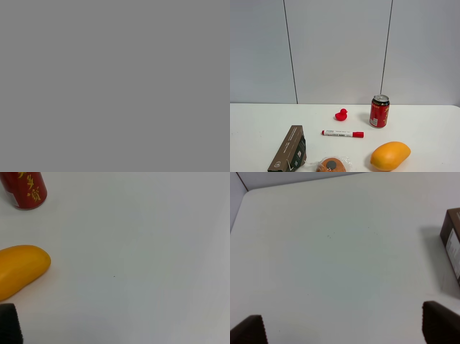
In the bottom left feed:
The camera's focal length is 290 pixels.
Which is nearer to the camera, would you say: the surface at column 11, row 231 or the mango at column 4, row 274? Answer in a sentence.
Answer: Between the surface at column 11, row 231 and the mango at column 4, row 274, the one closer to the camera is the mango at column 4, row 274.
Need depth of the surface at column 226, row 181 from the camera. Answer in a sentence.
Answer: The surface at column 226, row 181 has a depth from the camera of 494 mm.
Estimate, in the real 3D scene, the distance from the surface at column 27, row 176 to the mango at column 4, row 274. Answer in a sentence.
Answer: The surface at column 27, row 176 and the mango at column 4, row 274 sit about 160 mm from each other.
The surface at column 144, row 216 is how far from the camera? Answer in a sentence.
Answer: The distance between the lens and the surface at column 144, row 216 is 463 mm.
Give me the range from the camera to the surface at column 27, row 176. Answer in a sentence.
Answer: The camera depth at the surface at column 27, row 176 is 439 mm.
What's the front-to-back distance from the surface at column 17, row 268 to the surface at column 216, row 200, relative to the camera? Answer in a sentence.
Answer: The difference in camera distance, the surface at column 216, row 200 minus the surface at column 17, row 268, is 97 mm.
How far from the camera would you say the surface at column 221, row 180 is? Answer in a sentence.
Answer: The camera is separated from the surface at column 221, row 180 by 497 mm.
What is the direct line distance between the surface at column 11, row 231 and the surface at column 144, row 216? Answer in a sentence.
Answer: The 3D distance between the surface at column 11, row 231 and the surface at column 144, row 216 comes to 214 mm.
